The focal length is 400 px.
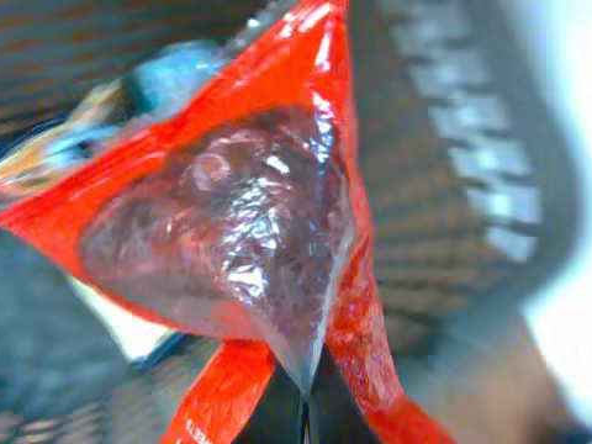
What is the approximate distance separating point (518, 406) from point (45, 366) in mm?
563

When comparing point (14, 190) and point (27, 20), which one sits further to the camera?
point (14, 190)

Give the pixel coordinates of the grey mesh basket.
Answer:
(464,148)

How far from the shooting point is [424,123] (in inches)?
12.74

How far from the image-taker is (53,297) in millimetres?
337

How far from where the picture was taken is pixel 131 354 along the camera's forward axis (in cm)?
35.1

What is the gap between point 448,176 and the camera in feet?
1.058

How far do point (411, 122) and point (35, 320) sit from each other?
34.9cm

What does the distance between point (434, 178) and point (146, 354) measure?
0.960ft

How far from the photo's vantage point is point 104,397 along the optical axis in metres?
0.333

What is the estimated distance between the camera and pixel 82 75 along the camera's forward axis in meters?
0.297

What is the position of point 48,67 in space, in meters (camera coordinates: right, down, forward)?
(-0.167, -0.105, 0.274)

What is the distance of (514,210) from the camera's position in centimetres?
28.2

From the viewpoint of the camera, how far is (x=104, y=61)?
0.293 metres

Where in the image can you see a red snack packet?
[238,222]

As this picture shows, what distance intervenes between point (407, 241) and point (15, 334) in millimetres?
336

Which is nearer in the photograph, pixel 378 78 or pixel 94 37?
pixel 94 37

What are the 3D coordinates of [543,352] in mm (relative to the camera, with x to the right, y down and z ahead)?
(362, 190, 567)

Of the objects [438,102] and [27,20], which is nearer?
[27,20]
